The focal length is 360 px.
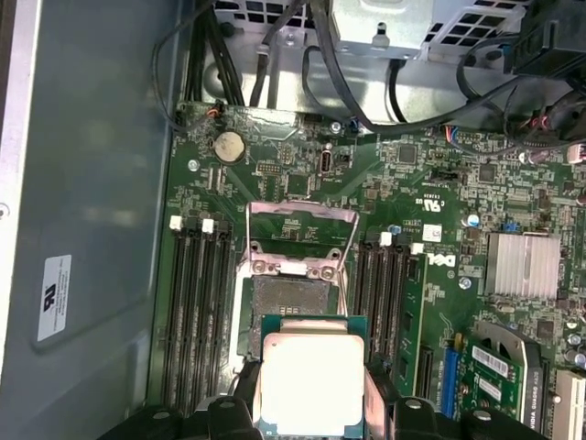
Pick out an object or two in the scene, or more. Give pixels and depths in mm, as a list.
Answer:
- cpu [311, 382]: 150 mm
- open socket [291, 302]: 246 mm

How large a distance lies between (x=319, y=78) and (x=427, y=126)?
0.280ft

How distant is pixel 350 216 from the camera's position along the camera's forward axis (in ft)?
0.82

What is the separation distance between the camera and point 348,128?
25.3 cm

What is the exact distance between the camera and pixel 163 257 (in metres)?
0.24

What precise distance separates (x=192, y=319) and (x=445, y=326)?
6.90 inches

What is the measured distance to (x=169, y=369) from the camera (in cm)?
24.4

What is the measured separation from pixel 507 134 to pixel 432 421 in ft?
0.72

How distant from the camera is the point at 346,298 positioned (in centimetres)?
24.9

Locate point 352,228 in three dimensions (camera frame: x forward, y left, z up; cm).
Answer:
(25.1, -4.1, -0.3)

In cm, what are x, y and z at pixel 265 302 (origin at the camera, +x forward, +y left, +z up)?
(24.5, 1.8, -5.2)

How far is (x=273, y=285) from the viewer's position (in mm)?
245

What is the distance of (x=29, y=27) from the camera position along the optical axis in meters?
0.10

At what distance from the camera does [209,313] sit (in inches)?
9.69

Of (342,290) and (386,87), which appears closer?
(342,290)

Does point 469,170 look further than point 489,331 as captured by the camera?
Yes

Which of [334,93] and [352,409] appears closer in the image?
[352,409]

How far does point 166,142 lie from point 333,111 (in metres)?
0.12
